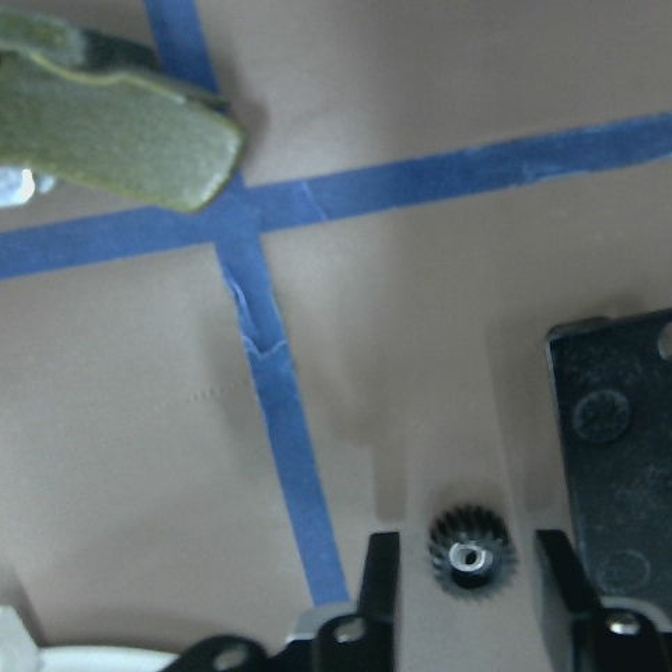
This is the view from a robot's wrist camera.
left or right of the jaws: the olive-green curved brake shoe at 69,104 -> left
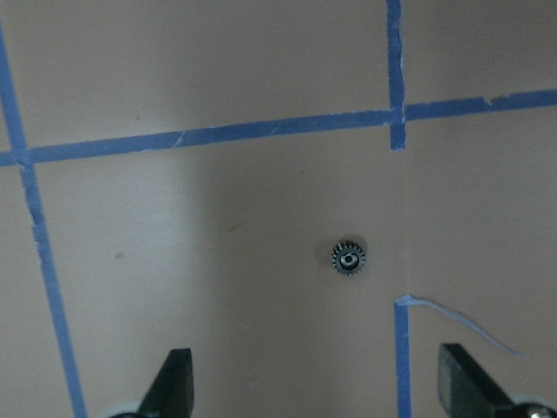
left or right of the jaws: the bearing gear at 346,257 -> right
